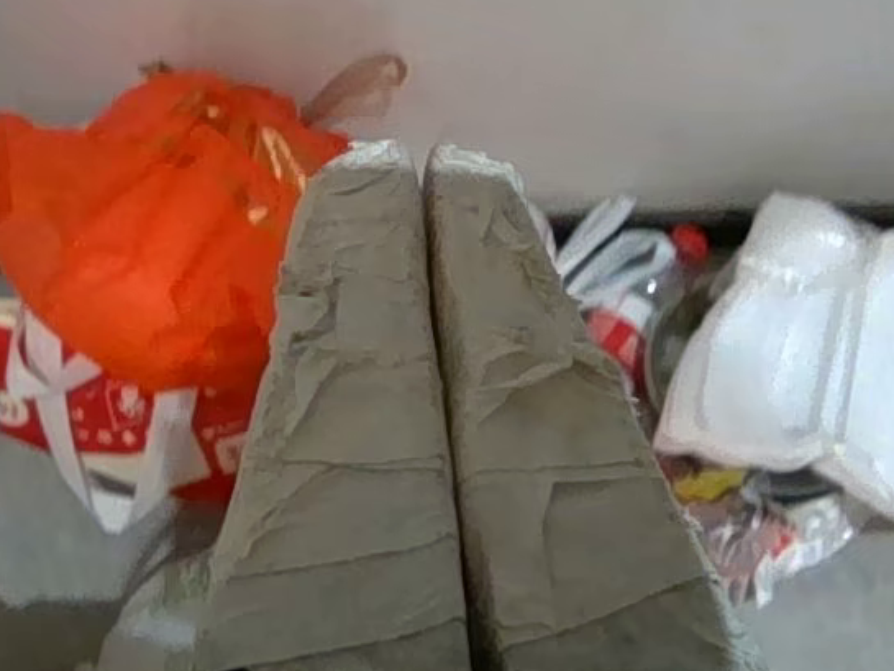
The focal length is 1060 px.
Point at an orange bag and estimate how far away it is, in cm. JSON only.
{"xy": [143, 204], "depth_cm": 59.6}
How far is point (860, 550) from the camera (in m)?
0.769
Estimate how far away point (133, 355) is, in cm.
58.5
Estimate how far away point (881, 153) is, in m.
0.803
